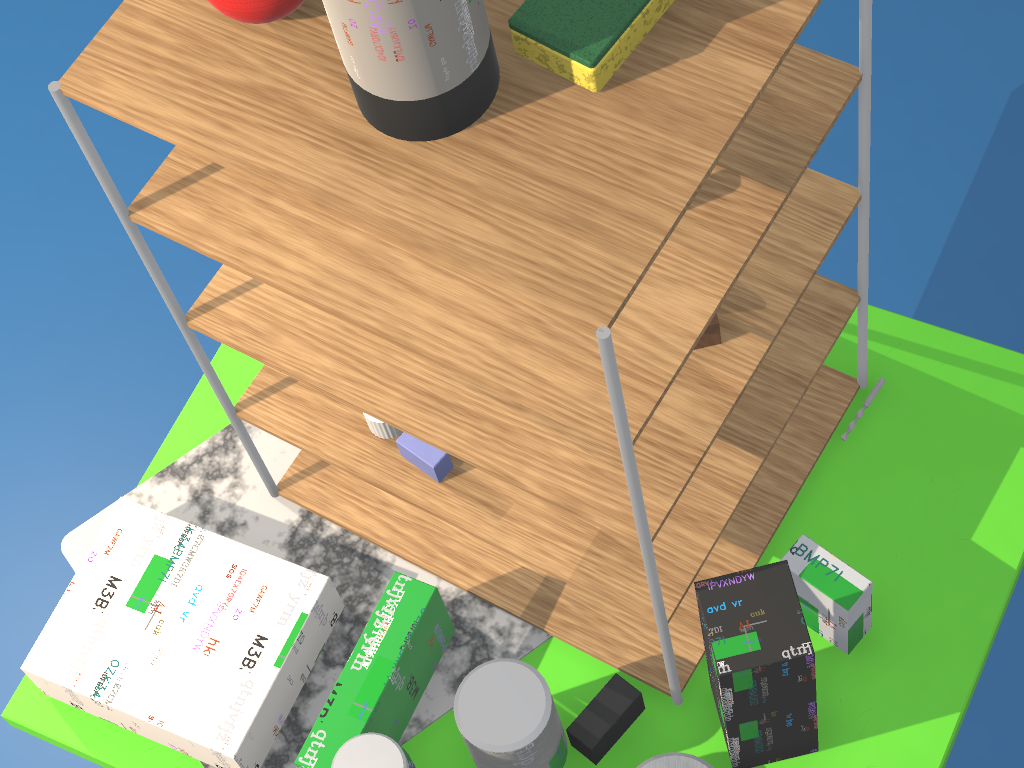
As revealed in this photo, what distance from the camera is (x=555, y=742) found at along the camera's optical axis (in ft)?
5.212

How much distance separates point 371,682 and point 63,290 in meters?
1.457

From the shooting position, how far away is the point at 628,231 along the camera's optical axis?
3.885ft

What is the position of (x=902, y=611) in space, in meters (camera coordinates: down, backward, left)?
(0.181, -1.664, -0.310)

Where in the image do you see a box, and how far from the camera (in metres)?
[830, 594], 1.582 metres

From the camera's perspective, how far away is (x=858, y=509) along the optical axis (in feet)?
5.616

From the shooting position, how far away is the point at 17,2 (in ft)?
10.451

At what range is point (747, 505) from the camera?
1718 millimetres

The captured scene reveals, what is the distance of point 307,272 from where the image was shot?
137.4 centimetres

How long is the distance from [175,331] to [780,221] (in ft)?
4.901

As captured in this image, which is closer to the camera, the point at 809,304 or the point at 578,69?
the point at 578,69

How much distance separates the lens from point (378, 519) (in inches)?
69.26

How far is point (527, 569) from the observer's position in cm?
171.8

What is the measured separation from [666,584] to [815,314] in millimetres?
254

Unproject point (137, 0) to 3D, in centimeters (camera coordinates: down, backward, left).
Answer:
(-24.2, -132.0, 23.6)

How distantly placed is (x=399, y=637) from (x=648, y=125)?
551 millimetres

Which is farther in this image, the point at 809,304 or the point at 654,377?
the point at 809,304
